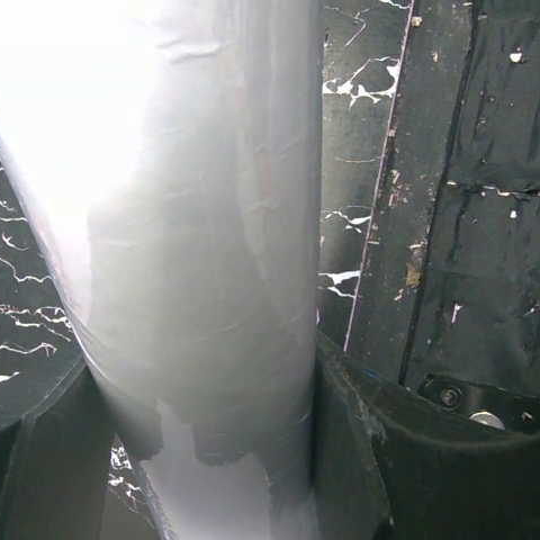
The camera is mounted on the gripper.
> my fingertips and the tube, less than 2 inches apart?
no
